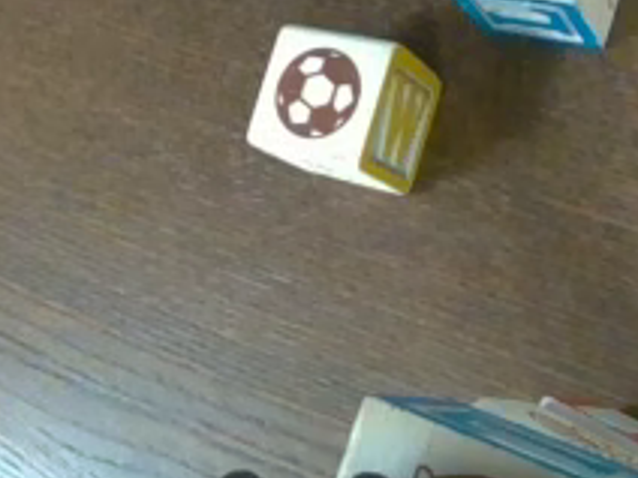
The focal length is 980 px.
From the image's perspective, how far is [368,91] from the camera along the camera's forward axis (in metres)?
0.213

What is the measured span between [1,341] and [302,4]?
133mm

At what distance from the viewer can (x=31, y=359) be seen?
0.285 meters

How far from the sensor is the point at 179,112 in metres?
0.274

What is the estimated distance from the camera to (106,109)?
0.287 metres

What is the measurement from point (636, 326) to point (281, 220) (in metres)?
0.092

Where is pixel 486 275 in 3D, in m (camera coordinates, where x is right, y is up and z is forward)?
(0.038, -0.008, 0.227)

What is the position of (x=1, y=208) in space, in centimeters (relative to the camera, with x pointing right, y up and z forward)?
(-9.8, 1.0, 30.0)

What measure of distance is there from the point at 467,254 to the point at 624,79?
2.09 inches

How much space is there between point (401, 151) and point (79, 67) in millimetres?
119

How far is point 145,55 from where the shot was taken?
0.284 metres

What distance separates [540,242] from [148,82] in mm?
125

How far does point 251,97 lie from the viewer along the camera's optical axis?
0.265 meters

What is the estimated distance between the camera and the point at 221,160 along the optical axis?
26.5 cm

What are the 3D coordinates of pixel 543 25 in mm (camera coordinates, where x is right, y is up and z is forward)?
(50, 48, 216)

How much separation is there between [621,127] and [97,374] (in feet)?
0.503

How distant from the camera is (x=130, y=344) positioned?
269 millimetres

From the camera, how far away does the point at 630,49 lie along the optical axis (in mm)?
219
